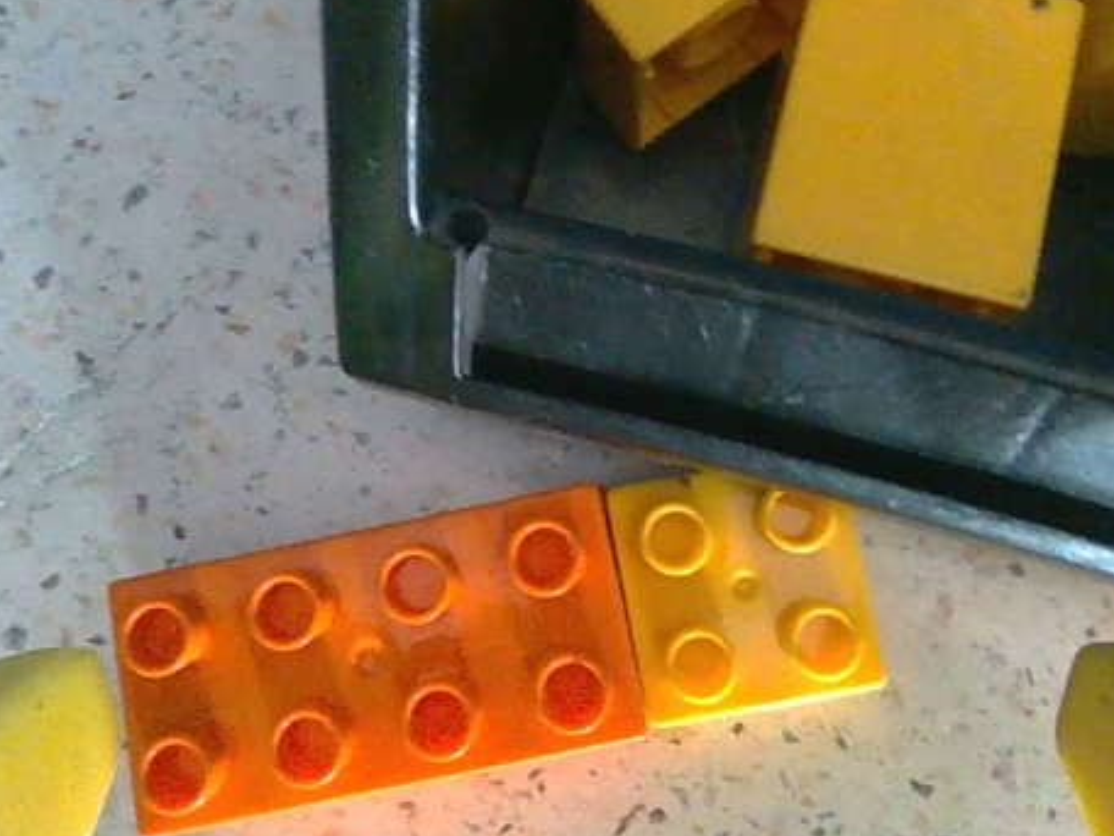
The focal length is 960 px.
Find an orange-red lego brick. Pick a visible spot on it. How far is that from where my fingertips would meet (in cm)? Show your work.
Where the fingertips would meet: pixel (584, 700), depth ~ 9.3 cm
Orange-red lego brick: pixel (438, 646), depth ~ 11.6 cm
Ahead = object depth - fingertip depth = 11.6 - 9.3 = 2.3 cm
Right of the fingertips ~ -1.7 cm
Down from the fingertips ~ 0.2 cm
Straight-line distance = sqrt(ahead**2 + right**2 + down**2) = sqrt(2.3**2 + (-1.7)**2 + 0.2**2) = 2.9 cm
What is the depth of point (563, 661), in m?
0.112
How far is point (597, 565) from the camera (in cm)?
11.8
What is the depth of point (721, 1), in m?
0.113
